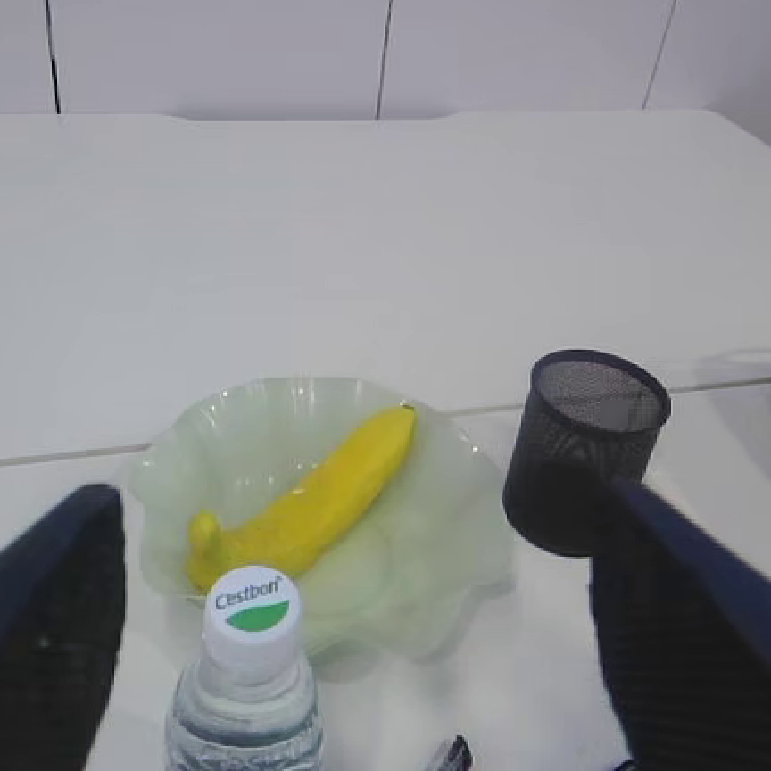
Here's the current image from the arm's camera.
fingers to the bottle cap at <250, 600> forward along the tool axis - 5 inches
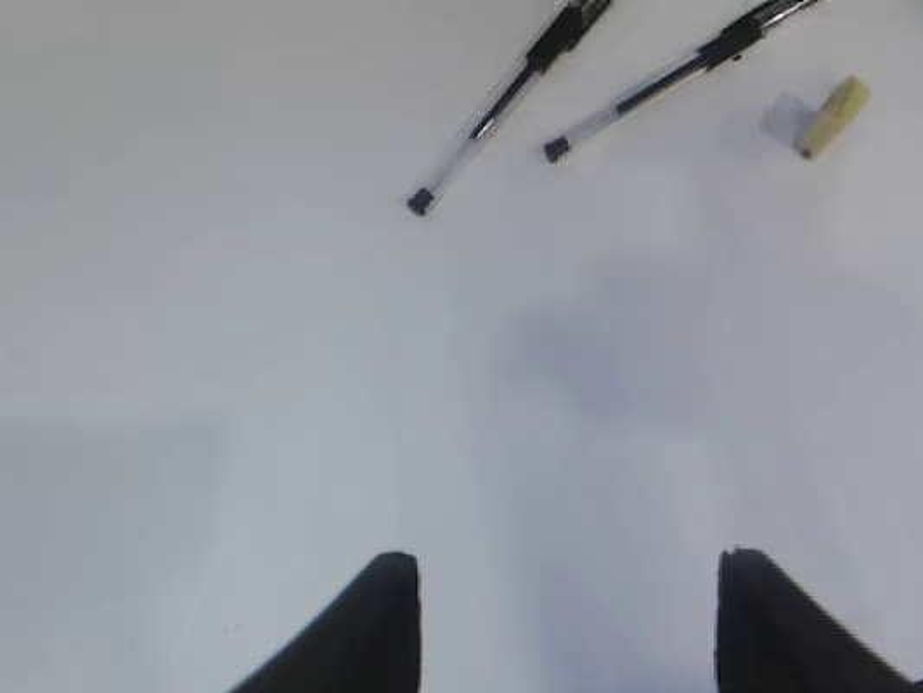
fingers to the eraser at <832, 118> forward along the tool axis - 11 inches
